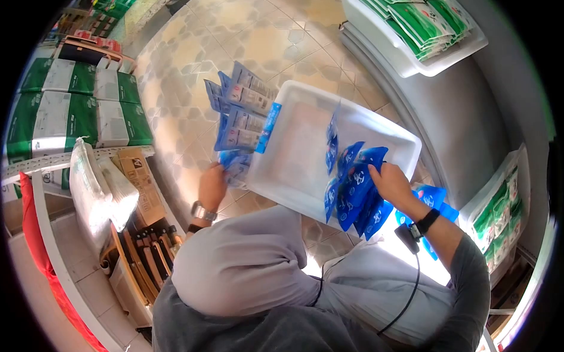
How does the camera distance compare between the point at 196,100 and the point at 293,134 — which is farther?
the point at 196,100

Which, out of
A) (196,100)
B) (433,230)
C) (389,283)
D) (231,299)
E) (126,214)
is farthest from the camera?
(196,100)

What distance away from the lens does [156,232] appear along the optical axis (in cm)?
54.1

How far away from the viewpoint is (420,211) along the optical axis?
0.280 metres

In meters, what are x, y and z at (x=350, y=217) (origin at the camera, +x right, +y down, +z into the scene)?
(0.168, 0.102, 0.423)

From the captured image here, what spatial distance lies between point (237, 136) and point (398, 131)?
456 millimetres

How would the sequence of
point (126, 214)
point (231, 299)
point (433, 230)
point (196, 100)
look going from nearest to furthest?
1. point (231, 299)
2. point (433, 230)
3. point (126, 214)
4. point (196, 100)

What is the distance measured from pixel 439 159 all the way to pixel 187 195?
0.944 metres

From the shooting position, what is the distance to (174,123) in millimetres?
694

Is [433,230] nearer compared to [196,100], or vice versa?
[433,230]

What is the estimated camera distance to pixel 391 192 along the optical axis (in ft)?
1.060

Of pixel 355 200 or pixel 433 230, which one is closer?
pixel 433 230

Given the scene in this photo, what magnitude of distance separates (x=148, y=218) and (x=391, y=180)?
28.97 inches

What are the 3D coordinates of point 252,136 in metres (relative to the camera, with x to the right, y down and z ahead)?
(-0.088, -0.117, 0.532)

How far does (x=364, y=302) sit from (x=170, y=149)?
89.2 centimetres

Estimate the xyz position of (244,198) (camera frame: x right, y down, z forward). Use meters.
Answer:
(-0.142, 0.085, 0.676)

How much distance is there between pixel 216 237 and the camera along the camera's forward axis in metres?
0.225

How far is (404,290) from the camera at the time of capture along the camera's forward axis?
24.6 centimetres

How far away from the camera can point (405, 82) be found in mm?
361

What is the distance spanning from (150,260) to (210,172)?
0.377 meters

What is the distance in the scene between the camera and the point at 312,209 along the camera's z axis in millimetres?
518

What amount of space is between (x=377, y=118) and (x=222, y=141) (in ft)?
1.375

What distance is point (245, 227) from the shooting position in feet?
0.957
